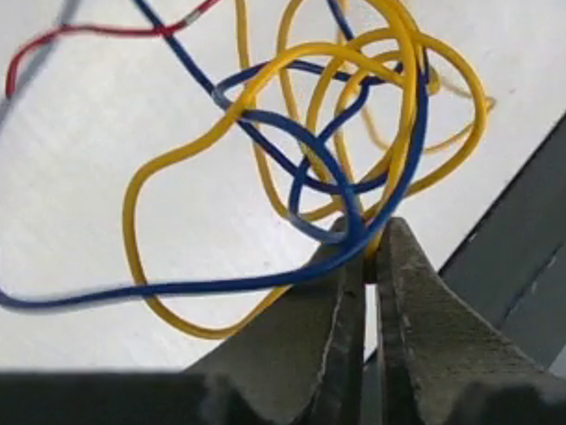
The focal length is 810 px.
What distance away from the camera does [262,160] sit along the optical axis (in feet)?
0.99

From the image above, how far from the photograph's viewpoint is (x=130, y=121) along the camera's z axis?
26.8 cm

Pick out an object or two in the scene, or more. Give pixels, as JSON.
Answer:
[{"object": "cables", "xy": [333, 82]}]

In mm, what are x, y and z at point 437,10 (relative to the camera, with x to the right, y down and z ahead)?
(66, -87, 335)

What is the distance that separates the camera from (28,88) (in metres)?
0.24

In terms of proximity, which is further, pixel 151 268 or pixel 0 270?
pixel 151 268

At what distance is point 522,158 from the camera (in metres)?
0.40

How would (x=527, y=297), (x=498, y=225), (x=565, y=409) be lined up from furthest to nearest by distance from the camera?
1. (x=527, y=297)
2. (x=498, y=225)
3. (x=565, y=409)

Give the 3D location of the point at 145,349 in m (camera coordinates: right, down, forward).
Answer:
(-0.047, 0.048, 0.299)

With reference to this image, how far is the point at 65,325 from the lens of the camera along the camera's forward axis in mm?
277

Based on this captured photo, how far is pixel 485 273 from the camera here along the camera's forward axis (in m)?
0.41

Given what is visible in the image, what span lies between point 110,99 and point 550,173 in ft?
0.84

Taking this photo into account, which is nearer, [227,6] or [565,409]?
[565,409]

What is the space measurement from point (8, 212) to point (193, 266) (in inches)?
2.80

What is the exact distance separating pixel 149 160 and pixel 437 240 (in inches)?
6.27

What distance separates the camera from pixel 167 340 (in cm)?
30.3

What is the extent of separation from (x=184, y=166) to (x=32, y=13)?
0.240ft

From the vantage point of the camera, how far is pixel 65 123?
25.5 cm
